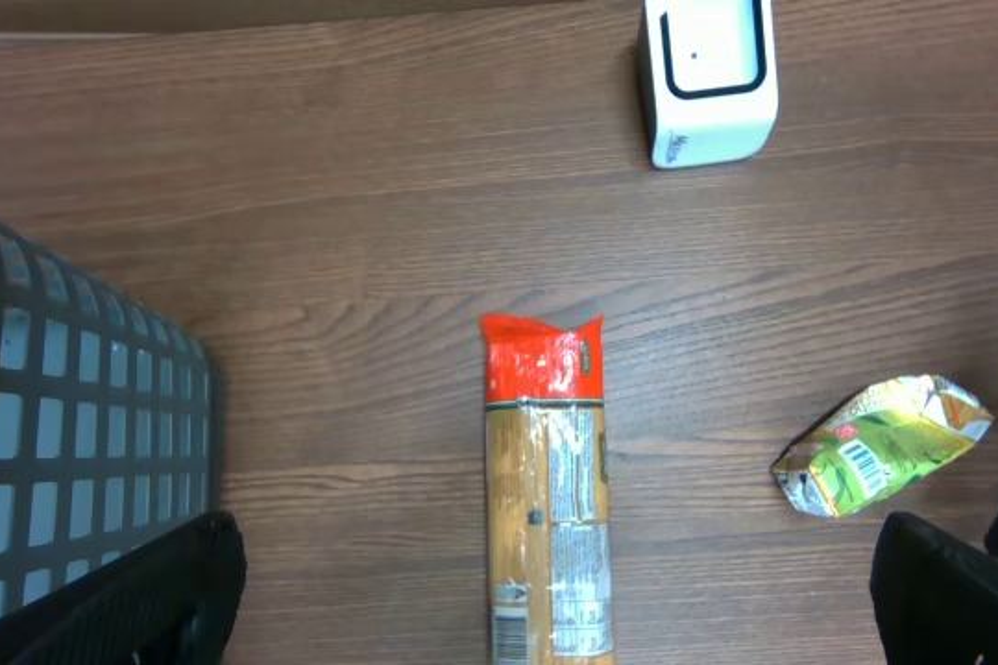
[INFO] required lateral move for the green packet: Right.
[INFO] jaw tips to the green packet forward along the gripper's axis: 269 millimeters.
